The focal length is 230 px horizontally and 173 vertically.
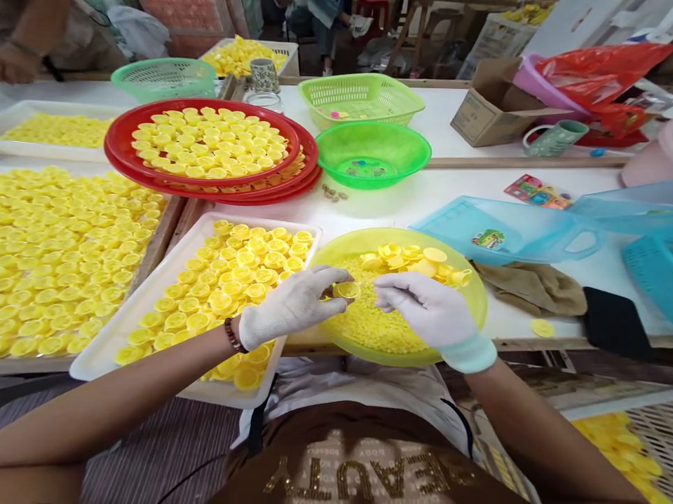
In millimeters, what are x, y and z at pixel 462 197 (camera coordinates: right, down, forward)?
(325, -189, 603)

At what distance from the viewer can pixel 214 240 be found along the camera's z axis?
18.30 inches

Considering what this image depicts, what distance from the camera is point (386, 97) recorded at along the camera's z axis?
2.595 feet

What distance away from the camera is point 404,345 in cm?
33.8

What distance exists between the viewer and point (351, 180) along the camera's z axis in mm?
542

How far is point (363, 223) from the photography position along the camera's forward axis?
1.806ft

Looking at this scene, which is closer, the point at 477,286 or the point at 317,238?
the point at 477,286

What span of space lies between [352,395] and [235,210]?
533mm

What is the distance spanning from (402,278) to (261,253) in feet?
0.96

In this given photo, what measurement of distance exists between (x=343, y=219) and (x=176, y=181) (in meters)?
0.35

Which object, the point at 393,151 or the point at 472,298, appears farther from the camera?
the point at 393,151

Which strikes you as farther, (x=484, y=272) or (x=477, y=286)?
(x=484, y=272)

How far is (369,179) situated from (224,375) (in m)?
0.54

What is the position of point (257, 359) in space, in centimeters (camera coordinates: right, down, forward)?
(-10.8, 19.4, 31.4)

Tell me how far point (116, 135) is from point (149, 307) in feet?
1.34

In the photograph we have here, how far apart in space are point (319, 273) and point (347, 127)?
1.899 ft

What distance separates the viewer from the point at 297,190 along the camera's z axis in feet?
1.75

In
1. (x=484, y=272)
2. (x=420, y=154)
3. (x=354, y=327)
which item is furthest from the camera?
(x=420, y=154)

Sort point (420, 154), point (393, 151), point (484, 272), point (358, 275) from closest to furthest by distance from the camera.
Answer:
point (358, 275) < point (484, 272) < point (420, 154) < point (393, 151)

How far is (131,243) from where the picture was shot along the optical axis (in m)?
0.45

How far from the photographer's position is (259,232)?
17.66 inches

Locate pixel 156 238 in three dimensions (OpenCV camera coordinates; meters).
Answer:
(-0.365, -0.038, 0.455)

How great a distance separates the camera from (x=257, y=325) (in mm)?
239
